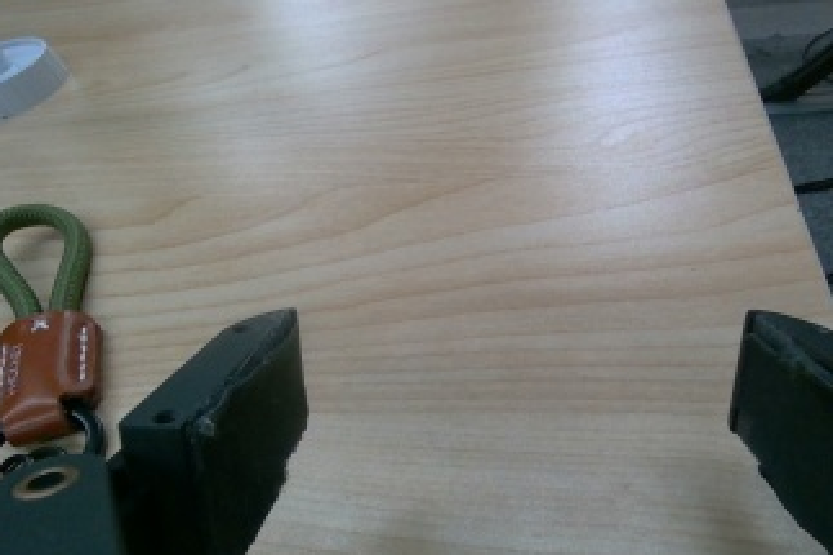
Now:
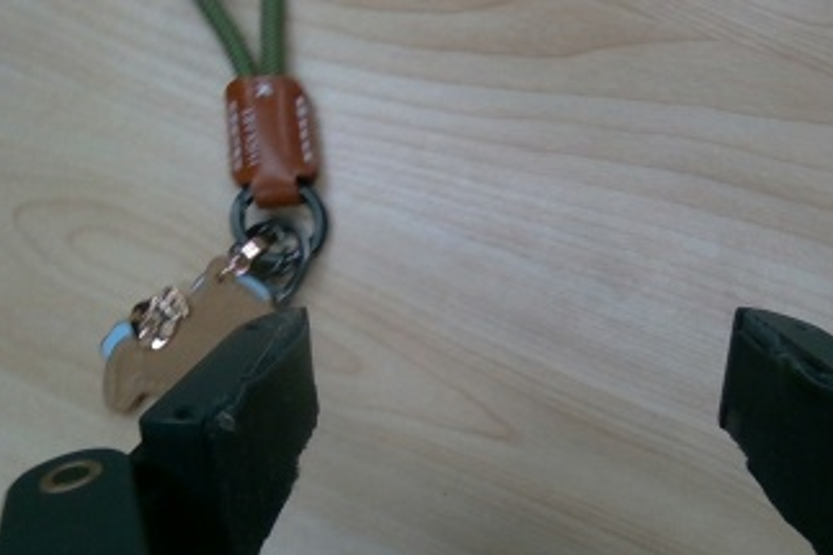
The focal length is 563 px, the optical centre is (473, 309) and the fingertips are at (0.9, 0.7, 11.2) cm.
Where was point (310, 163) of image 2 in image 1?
[85, 382]
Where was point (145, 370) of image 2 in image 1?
out of view
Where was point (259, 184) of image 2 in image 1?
[15, 415]
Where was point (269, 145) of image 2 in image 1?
[35, 373]
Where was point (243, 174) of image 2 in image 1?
out of view
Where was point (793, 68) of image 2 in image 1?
[570, 178]
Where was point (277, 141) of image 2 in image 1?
[46, 368]
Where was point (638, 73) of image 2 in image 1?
[430, 221]
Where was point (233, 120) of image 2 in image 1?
[0, 361]
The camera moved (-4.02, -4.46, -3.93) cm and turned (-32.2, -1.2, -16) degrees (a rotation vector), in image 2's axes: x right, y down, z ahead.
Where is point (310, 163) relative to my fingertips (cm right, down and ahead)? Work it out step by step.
In image 1: (85, 382)
Lens distortion: small
Without the rotation = (85, 382) rotated by (32.2, 1.2, 16) degrees = (87, -78)
Parallax in y = -78 − 163 = -241 px
Pixels from centre = -78 − 309 = -387 px
Depth = (focal length × move down − pixels from centre × move ahead) ÷ parallax = (563 × (-4.46) − (-387) × (-3.93)) ÷ (-241) = (-2510.98 − 1520.91) ÷ (-241) = -4031.89 ÷ (-241) = 16.7 cm
Right of the camera = (x − centre x) × depth ÷ focal length = (310 − 473) × 16.7 ÷ 563 = -4.8 cm
Down from the camera = (y − centre y) × depth ÷ focal length = (163 − 309) × 16.7 ÷ 563 = -4.3 cm
Offset = (right, down, depth) − fingertips = (-4.8, -4.3, 16.7) − (0.9, 0.7, 11.2) = (-5.7, -5.0, 5.5) cm
Between the fingers? no
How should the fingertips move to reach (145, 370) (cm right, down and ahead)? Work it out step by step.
In image 1: out of view, so can't triangulate
Estimated depth ≈ 16.5 cm
Right of the camera = (x − centre x) × depth ÷ focal length = (145 − 473) × 16.5 ÷ 563 = -9.6 cm
Down from the camera = (y − centre y) × depth ÷ focal length = (370 − 309) × 16.5 ÷ 563 = 1.8 cm
Offset = (right, down, depth) − fingertips = (-9.6, 1.8, 16.5) − (0.9, 0.7, 11.2) = (-10.5, 1.1, 5.3) cm
Between the fingers? no
